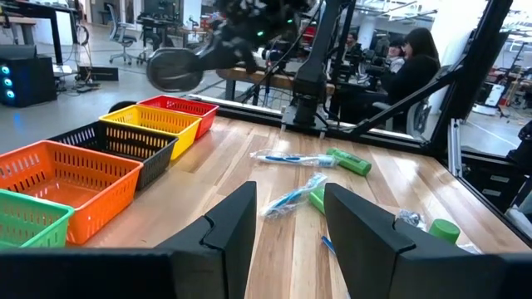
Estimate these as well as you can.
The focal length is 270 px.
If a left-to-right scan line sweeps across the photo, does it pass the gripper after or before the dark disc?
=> after
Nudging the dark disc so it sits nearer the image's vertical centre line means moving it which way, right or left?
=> right
